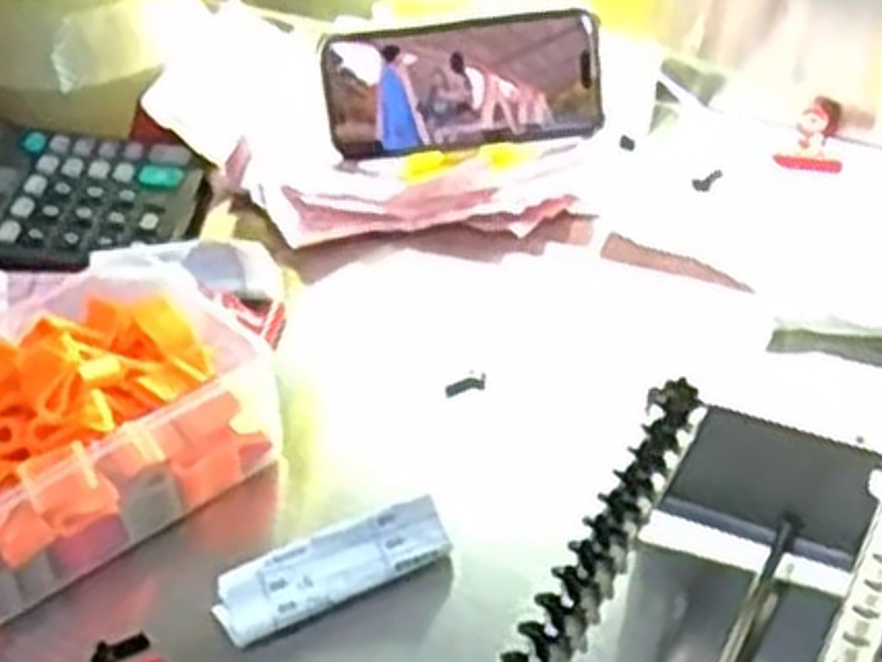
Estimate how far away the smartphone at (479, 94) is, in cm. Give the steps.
Edge pixels: (324, 99), (600, 70)
Physical span parallel to the image plane ≈ 15.1 cm
Apparent span = sqrt((600 - 324)^2 + (99 - 70)^2) = 278 px
Focal length ≈ 1510 px
Distance = focal length * physical span / apparent span = 1510 * 15.1 / 278 = 82.0 cm
